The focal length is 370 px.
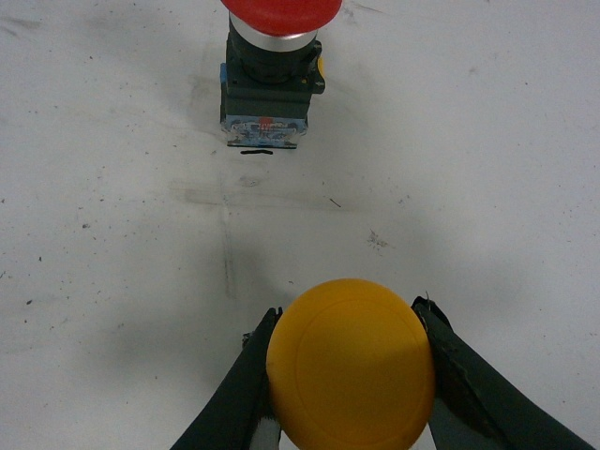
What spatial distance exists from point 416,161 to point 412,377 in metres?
0.131

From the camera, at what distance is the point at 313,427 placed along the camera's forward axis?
6.9 cm

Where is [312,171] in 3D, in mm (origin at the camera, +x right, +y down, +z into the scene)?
(5, -27, 172)

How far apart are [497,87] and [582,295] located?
118 mm

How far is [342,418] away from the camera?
0.230ft

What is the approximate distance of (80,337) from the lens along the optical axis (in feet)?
0.445

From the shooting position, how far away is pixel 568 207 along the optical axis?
19.2 cm

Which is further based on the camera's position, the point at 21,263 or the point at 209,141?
the point at 209,141

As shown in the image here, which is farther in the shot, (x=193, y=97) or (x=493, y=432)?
(x=193, y=97)

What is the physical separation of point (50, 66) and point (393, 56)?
167 millimetres

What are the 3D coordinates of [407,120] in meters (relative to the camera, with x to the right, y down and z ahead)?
(0.054, -0.056, 0.190)

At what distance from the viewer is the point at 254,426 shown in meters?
0.068

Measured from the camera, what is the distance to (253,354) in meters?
0.081

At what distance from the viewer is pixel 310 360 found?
2.86 inches

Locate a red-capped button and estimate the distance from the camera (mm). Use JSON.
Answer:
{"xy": [271, 57], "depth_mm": 119}

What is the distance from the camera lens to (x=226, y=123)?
0.151 m

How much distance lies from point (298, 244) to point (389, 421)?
9.6 cm

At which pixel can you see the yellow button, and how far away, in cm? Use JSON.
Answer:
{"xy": [351, 366], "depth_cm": 7.3}
